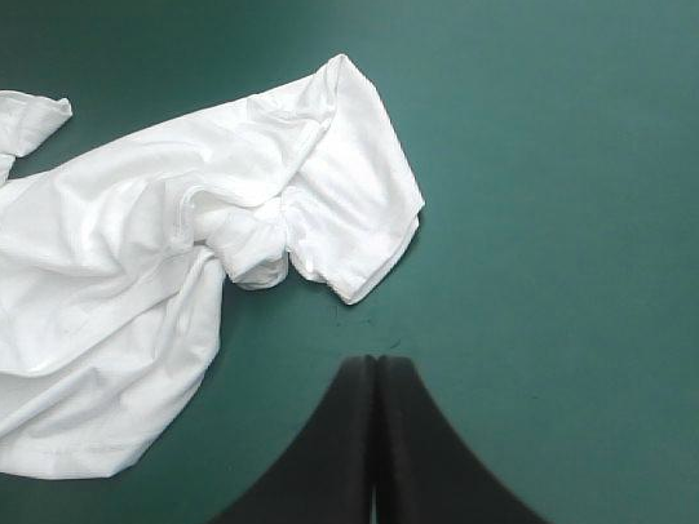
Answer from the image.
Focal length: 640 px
Which one is more in the foreground, the spot at pixel (283,294) or the spot at pixel (460,445)?
the spot at pixel (460,445)
Give an estimate of the distance between the spot at pixel (460,445) and the spot at pixel (25,90).
53.2 centimetres
Measure the spot at pixel (283,294) to the spot at pixel (343,263), straight line.
4.4 centimetres
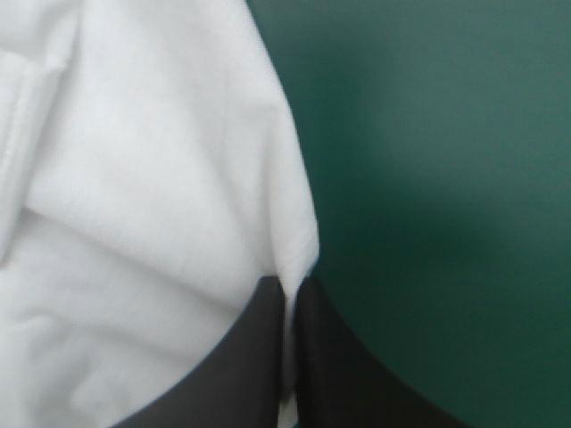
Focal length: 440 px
Which one is more in the foreground, the spot at pixel (157,42) or the spot at pixel (319,261)?
the spot at pixel (157,42)
Give an estimate of the distance between the spot at pixel (65,262) and the spot at pixel (68,168).
2.8 centimetres
Measure the spot at pixel (417,376) to the spot at pixel (319,261), straight line.
5.2 centimetres
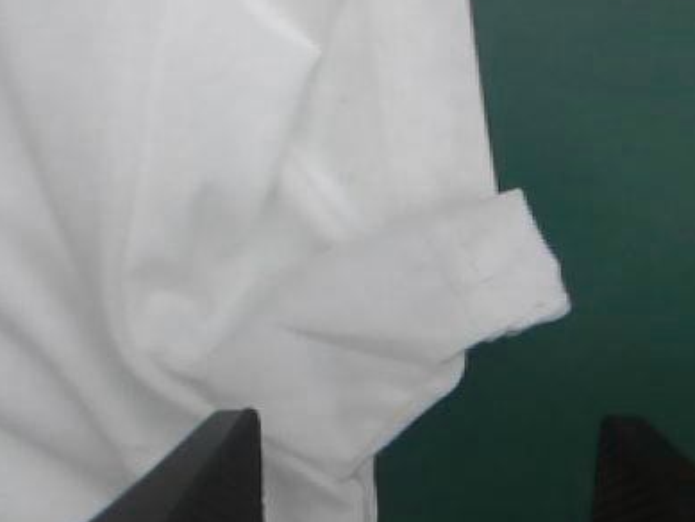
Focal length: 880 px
Give an estimate of the distance between the spot at pixel (515,521) and the spot at pixel (63,210).
13.9 centimetres
Measure the spot at pixel (36,453) to the spot at pixel (142,218), straight line.
7.8 centimetres
